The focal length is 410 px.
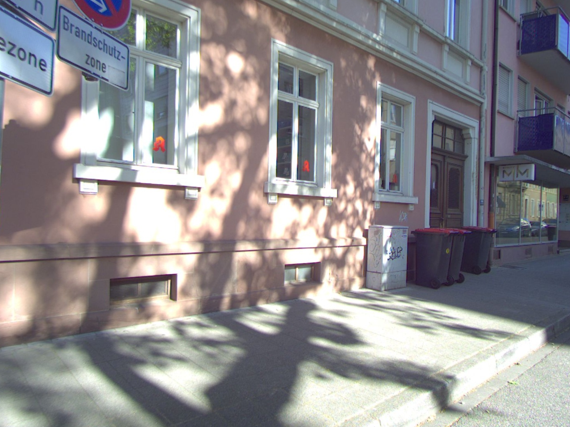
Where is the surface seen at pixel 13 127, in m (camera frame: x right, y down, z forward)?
(-2.49, -0.76, 3.69)

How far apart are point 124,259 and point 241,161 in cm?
195

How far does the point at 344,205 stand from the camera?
6.87m

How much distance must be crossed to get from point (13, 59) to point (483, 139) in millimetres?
10701

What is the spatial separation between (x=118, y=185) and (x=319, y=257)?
3.23 m

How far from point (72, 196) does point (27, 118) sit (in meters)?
0.79

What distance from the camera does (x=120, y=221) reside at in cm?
437

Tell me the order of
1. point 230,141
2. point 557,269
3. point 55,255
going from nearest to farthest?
point 55,255 < point 230,141 < point 557,269

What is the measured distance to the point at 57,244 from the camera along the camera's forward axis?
12.8ft

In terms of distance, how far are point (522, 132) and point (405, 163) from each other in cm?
593

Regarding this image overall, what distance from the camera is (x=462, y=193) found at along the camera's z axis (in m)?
10.4

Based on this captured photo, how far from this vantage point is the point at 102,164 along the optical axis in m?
4.38

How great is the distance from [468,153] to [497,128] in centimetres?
159

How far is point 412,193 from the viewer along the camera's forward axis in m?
8.34

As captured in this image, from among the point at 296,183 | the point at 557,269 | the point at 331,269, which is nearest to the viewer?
the point at 296,183

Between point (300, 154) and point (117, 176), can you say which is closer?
point (117, 176)

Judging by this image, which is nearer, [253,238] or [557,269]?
[253,238]

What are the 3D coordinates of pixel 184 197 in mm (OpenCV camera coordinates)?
(-1203, -188, 4852)

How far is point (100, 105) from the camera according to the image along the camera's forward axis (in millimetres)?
4819

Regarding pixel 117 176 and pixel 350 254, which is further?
pixel 350 254

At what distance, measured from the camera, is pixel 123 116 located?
4.98m

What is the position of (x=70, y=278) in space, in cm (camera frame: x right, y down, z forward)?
(-209, 61, 393)

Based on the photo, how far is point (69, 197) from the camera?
4.03m
